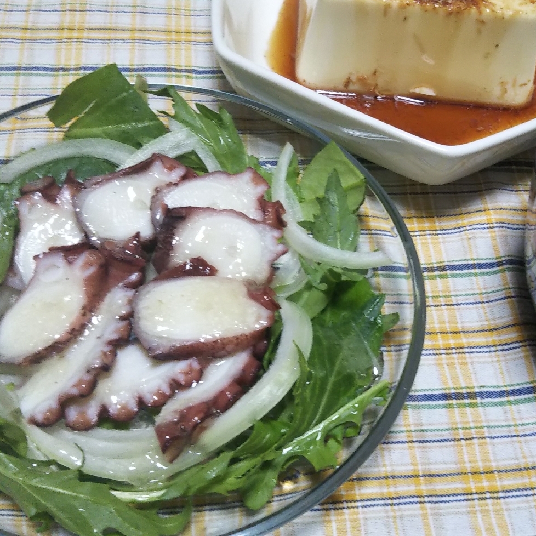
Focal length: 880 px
I'd like the distance from the camera to the octopus slice at (83,349).
23.4 cm
What is the depth value of the sliced onion at (259,391)?
23.5 cm
What depth would a depth sensor at the camera report for the surface at (438,57)?
33.5 cm
At what distance from the camera does the surface at (18,41) appear?
36.0 cm
